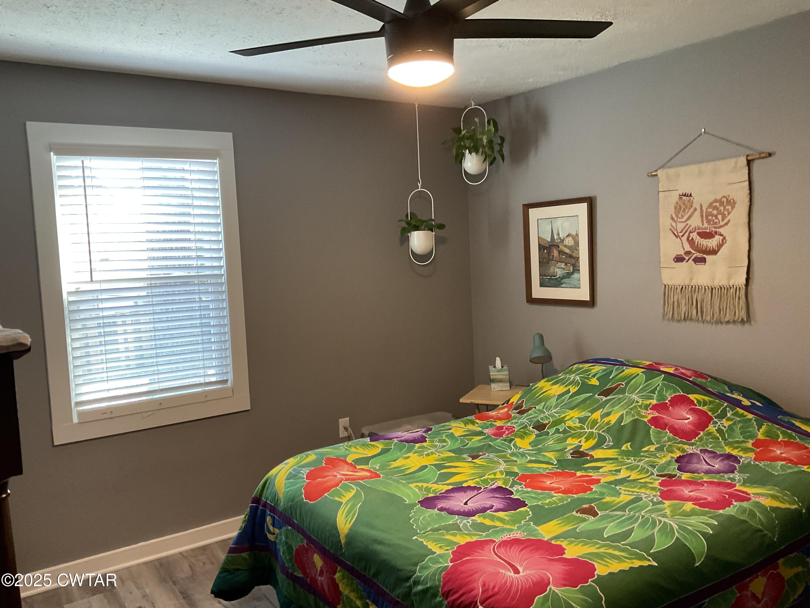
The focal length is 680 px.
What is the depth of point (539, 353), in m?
3.798
